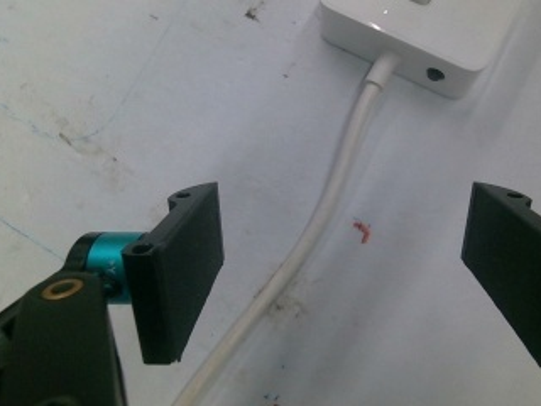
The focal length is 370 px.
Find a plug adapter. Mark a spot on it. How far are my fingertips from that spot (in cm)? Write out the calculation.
Where the fingertips would meet: pixel (344, 224), depth ≈ 11.2 cm
Plug adapter: pixel (443, 34), depth ≈ 16.2 cm
Forward = object depth - fingertip depth = 16.2 - 11.2 = 5.0 cm
Right of the fingertips ≈ 4.9 cm
Down from the fingertips ≈ -8.1 cm
Distance = √(forward² + right² + down²) = √(5.0² + 4.9² + (-8.1)²) = 10.7 cm
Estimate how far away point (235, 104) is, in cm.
19.6
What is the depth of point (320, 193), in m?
0.185
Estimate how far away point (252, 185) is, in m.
0.188
